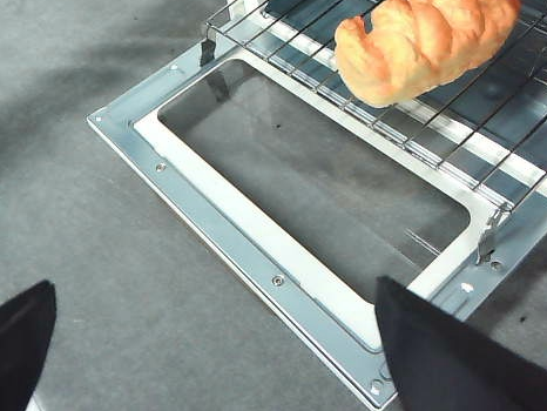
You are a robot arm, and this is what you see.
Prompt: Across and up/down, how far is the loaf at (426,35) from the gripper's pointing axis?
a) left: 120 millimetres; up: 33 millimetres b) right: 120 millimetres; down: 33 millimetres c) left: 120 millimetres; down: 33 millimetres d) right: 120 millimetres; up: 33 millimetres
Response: d

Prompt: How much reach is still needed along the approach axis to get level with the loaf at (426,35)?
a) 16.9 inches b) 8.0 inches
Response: b

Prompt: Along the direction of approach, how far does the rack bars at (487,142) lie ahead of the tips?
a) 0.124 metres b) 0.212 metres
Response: b

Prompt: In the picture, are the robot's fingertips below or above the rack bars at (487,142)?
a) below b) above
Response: a

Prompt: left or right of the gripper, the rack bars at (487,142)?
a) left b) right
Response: b

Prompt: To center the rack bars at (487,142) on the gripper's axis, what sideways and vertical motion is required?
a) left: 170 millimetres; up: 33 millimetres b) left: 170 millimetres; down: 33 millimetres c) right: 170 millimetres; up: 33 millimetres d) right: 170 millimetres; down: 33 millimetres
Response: d

